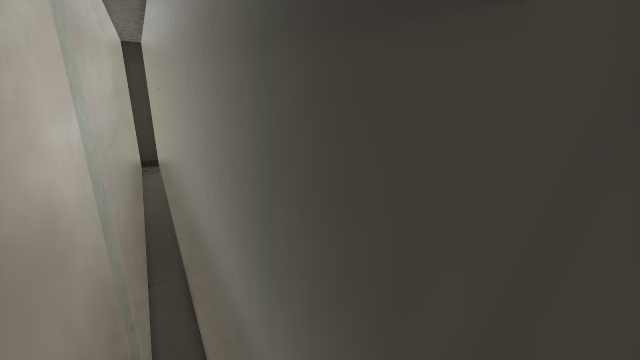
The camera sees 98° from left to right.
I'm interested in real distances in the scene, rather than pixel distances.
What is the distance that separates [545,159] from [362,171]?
8.2 centimetres

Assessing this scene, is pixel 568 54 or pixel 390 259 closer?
pixel 568 54

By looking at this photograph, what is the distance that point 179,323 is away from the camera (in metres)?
1.381

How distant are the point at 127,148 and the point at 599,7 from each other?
202.9cm

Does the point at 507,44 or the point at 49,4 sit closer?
the point at 507,44

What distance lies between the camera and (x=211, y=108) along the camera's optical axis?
17.90 inches

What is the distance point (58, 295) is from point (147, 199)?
2.819 meters

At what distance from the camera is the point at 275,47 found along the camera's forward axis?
0.222 metres

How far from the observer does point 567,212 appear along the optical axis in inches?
3.05

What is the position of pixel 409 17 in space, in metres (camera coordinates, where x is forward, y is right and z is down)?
(0.113, 0.036, -0.065)

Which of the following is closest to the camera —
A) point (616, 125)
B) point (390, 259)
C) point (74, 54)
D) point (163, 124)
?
point (616, 125)

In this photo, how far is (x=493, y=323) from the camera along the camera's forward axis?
100 millimetres

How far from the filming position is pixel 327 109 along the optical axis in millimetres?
171

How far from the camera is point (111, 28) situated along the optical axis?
1.933 metres

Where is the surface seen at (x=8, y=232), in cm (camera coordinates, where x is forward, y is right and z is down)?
(22.6, -24.9, 4.2)

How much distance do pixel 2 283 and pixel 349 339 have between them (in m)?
0.255

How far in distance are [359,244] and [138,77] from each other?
4.123 m

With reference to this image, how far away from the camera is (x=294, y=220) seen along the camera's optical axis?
234 mm

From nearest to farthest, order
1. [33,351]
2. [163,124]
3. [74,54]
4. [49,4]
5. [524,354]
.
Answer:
[524,354] < [33,351] < [49,4] < [74,54] < [163,124]

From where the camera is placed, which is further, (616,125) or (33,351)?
(33,351)

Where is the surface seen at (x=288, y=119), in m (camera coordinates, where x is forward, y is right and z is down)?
(0.219, -0.024, -0.047)

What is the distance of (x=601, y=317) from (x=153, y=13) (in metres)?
1.556

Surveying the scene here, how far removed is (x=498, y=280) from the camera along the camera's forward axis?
9.6 cm
